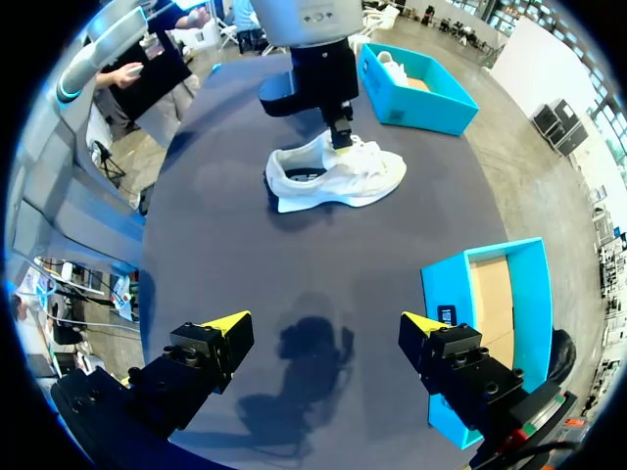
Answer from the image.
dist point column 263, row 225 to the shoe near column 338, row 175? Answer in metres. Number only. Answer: 0.176
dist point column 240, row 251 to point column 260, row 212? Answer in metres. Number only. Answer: 0.087
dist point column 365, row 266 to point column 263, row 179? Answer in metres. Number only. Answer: 0.285
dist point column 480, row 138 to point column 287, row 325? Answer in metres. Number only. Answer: 2.657
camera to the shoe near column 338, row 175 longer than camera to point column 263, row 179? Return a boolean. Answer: false
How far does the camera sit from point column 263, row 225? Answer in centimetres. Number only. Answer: 39.3
